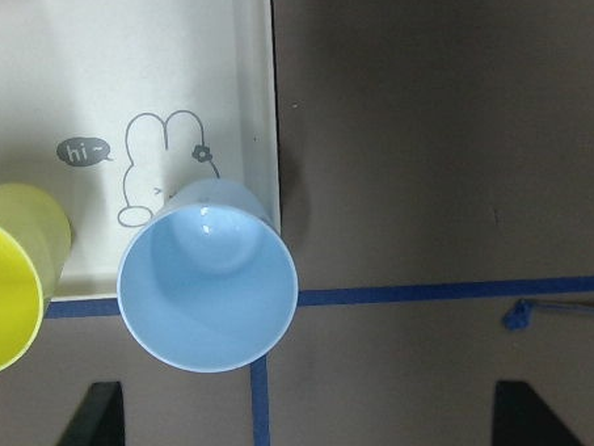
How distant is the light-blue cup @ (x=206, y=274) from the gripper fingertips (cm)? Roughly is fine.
17

